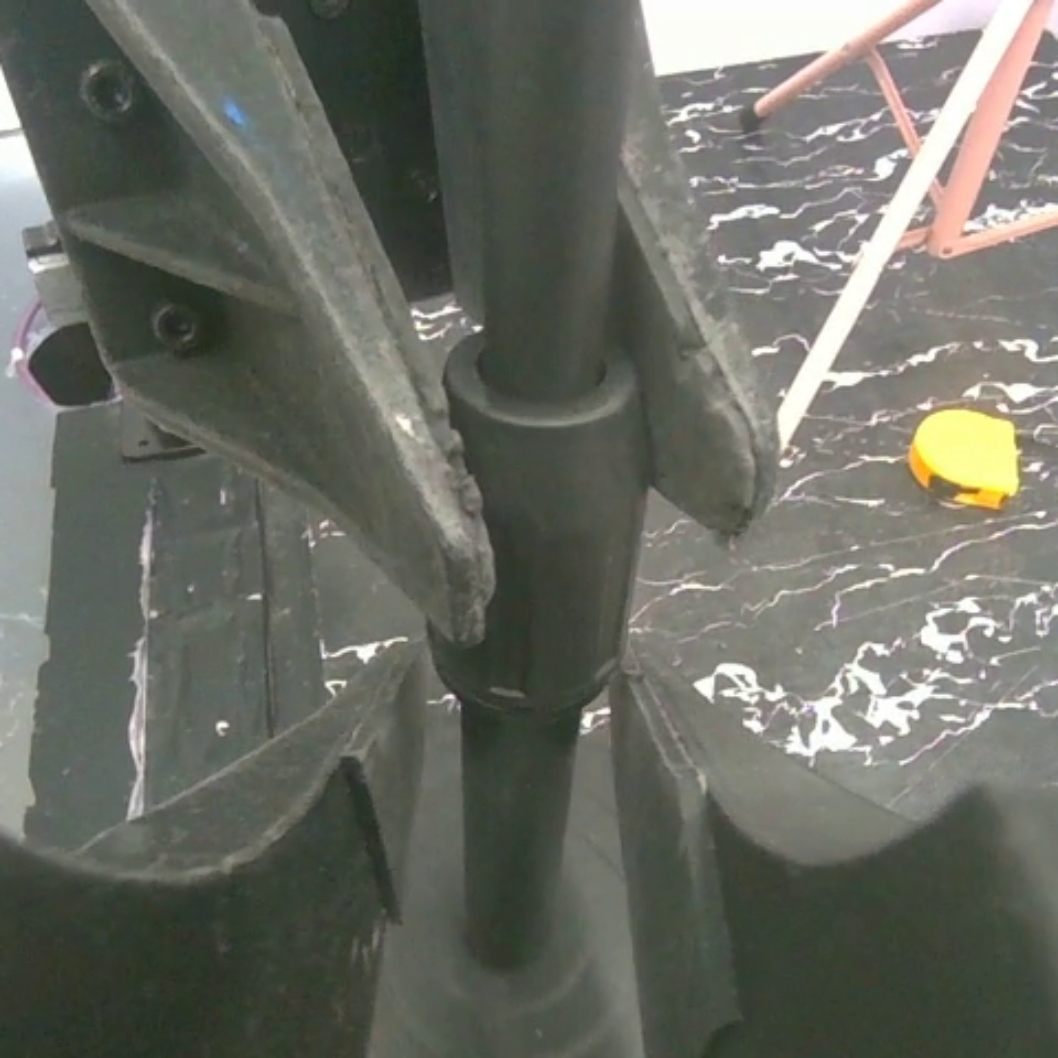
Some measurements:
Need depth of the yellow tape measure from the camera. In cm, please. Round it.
54 cm

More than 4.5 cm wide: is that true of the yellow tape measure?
Yes

